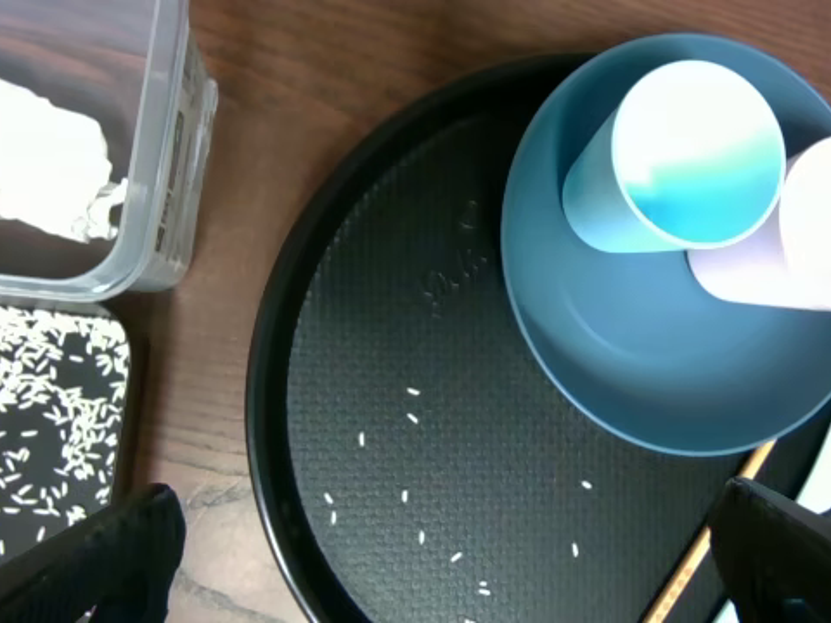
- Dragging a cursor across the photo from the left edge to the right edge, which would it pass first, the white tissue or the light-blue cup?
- The white tissue
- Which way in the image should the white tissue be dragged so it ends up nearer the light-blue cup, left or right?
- Right
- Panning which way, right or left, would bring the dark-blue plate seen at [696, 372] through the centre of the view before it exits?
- Right
